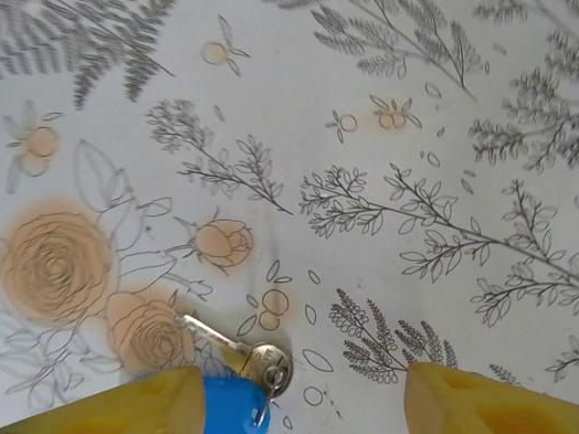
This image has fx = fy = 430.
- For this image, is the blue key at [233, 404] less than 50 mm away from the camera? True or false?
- false
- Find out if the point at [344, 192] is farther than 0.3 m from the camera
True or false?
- false
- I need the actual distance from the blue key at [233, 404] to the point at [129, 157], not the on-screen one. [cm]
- 8.8 cm
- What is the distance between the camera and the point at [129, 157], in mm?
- 148 mm
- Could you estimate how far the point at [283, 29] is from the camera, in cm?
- 14.9 cm
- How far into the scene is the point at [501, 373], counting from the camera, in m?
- 0.135 m
